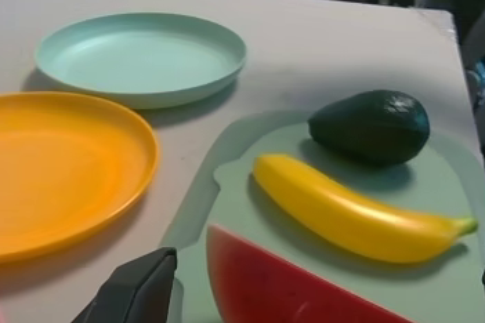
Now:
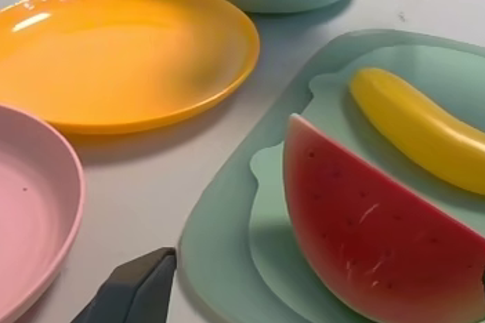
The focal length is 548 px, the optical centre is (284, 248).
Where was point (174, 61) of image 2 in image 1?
[74, 171]
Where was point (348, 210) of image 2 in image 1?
[281, 311]
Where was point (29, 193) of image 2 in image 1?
out of view
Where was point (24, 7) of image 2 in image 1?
out of view
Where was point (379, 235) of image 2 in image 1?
out of view
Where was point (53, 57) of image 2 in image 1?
out of view
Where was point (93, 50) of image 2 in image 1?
out of view
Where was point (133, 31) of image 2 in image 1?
[24, 144]
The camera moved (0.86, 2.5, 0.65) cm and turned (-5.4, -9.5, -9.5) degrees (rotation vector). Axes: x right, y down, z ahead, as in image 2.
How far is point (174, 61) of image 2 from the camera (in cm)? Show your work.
Match in image 1: (74, 171)
Lens distortion: small
With the camera's turn undone = (74, 171) rotated by (5.4, 9.5, 9.5) degrees = (188, 97)
Shift in y = 97 - 61 = 36 px
Pixels from centre = 97 - 248 = -151 px
Depth = (focal length * move down - pixels from centre * move ahead) / shift = (548 * 2.5 - (-151) * 0.65) / 36 = (1370 - (-98.15)) / 36 = 1468.15 / 36 = 40.8 cm
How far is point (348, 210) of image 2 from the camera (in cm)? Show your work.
Match in image 1: (281, 311)
Lens distortion: small
With the camera's turn undone = (281, 311) rotated by (5.4, 9.5, 9.5) degrees = (366, 266)
Shift in y = 266 - 210 = 56 px
Pixels from centre = 266 - 248 = 18 px
Depth = (focal length * move down - pixels from centre * move ahead) / shift = (548 * 2.5 - 18 * 0.65) / 56 = (1370 - 11.7) / 56 = 1358.3 / 56 = 24.3 cm
